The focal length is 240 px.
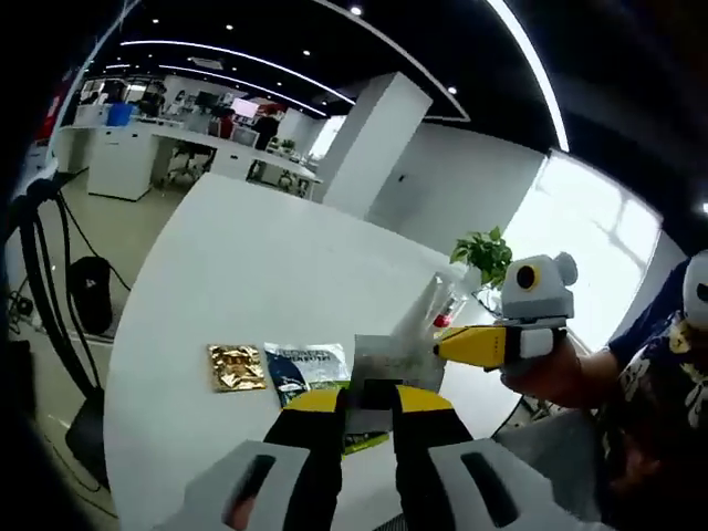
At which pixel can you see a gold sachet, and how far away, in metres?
(236,367), 0.223 metres

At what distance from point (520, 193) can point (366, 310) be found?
8.841ft

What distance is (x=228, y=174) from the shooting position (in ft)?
5.914

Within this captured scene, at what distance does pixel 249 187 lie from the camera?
846 mm

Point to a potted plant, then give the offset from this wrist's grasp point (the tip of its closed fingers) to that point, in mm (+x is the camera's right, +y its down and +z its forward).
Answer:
[487,257], offset (660, -170, 1008)

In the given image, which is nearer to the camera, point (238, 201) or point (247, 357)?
point (247, 357)

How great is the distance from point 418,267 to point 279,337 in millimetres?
823

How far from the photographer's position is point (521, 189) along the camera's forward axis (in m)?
2.148

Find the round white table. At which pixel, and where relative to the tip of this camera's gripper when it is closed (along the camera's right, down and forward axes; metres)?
(254, 266), offset (-0.210, -0.076, 0.291)

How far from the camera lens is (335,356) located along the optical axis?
1.061ft

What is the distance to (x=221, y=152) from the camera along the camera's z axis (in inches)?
64.82

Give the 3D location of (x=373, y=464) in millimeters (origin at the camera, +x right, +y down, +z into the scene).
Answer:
(9, 203, 198)

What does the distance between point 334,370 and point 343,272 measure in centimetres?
32.1

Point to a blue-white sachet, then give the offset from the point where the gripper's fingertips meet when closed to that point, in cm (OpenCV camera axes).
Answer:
[304, 371], offset (-7.3, 6.5, 14.7)

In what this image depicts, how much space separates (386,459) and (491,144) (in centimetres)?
345.0

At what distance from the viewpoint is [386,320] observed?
1.605 ft

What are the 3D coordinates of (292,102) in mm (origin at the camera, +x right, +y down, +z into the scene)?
(-1797, -4393, 4361)

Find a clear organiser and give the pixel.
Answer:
(427, 315)

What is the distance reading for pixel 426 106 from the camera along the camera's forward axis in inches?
97.47

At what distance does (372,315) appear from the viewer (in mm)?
479

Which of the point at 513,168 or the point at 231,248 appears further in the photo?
the point at 513,168

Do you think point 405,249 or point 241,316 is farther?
point 405,249
